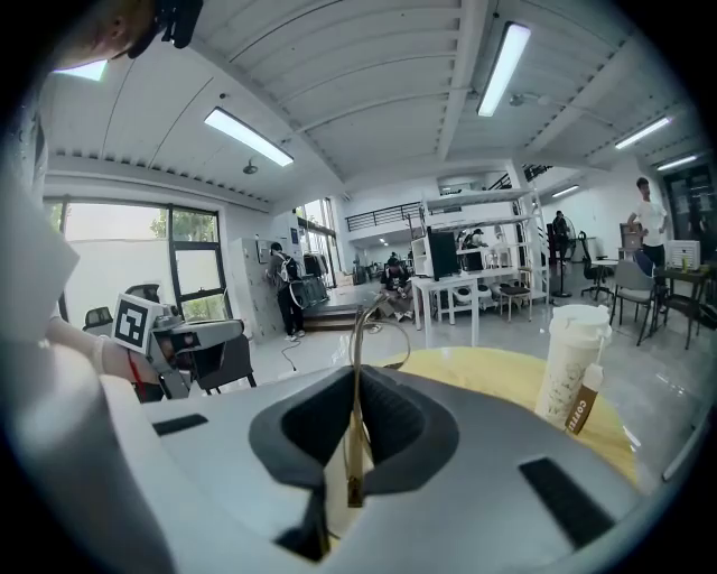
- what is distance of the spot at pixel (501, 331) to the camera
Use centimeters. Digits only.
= 161.5
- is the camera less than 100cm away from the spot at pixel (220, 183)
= nope
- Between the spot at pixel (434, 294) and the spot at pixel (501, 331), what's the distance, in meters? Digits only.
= 1.206
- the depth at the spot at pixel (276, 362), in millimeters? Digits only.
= 1976
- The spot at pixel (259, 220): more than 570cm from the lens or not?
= nope
